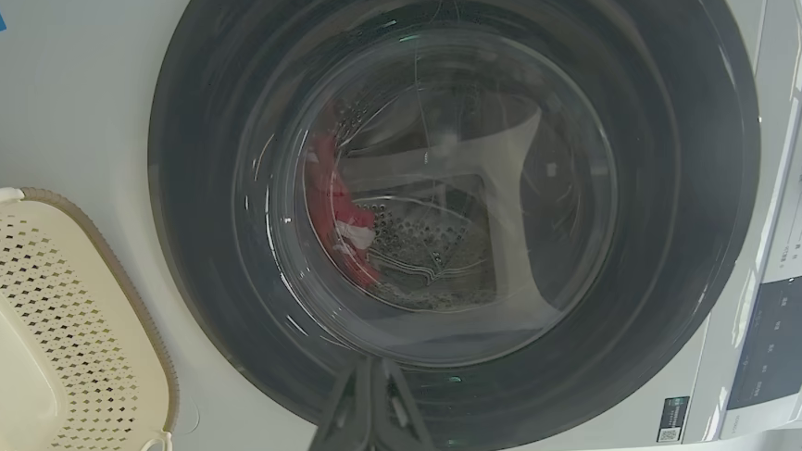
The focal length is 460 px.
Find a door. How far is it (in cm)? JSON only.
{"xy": [695, 152], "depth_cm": 28.7}
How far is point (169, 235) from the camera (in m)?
0.359
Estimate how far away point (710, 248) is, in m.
0.312
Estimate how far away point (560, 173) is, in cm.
36.1
